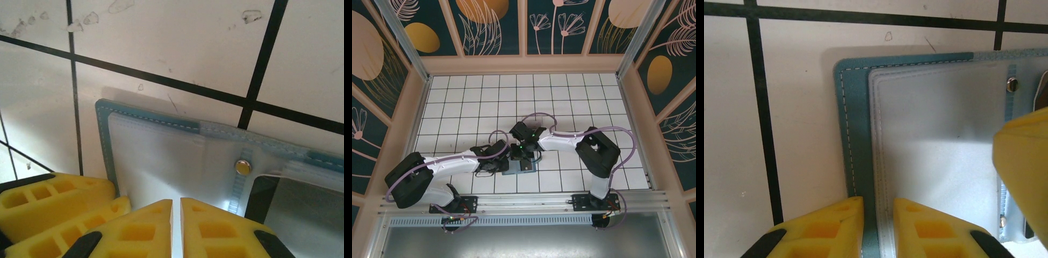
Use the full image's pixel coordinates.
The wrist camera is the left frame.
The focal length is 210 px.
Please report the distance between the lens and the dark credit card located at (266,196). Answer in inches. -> About 3.4 in
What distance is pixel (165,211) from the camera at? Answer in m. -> About 0.076 m
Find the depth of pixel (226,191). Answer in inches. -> About 3.8 in
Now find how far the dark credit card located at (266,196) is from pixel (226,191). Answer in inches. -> About 0.7 in
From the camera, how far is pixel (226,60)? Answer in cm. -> About 8.2 cm
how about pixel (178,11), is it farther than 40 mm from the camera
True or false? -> True
